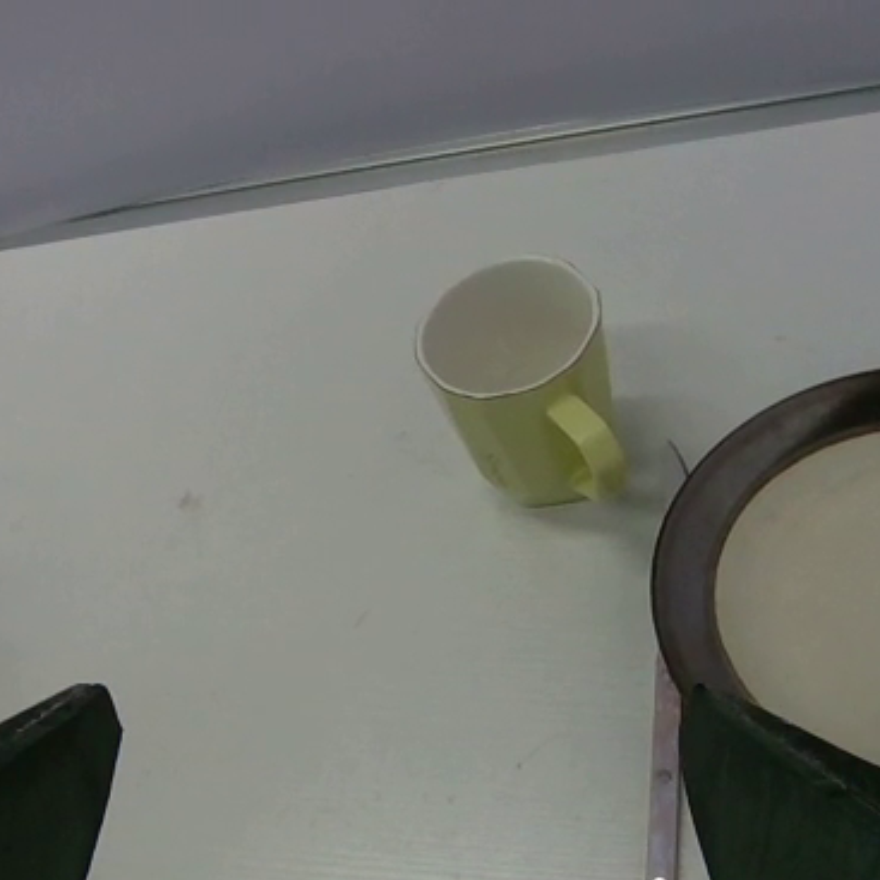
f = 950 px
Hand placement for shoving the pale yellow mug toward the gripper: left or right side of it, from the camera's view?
Right.
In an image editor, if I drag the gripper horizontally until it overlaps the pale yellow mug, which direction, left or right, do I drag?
Right.
